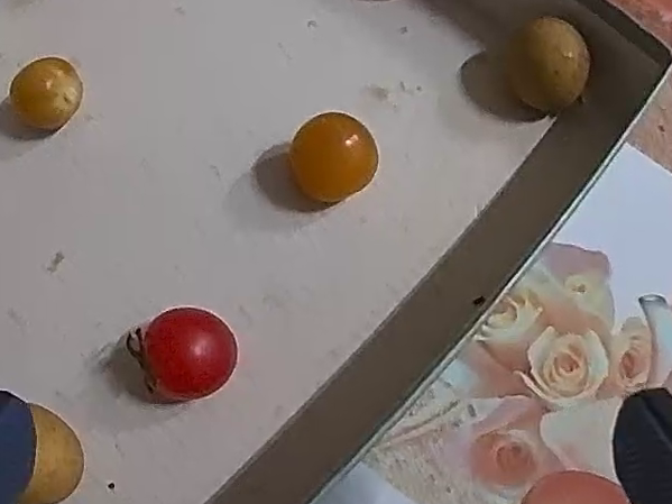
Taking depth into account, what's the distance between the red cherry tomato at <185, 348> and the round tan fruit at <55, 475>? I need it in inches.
1.7 in
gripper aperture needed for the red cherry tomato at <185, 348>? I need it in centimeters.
2.2 cm wide.
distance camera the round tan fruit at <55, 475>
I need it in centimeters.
Maybe 14.2 cm.
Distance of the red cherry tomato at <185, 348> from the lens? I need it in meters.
Around 0.153 m.
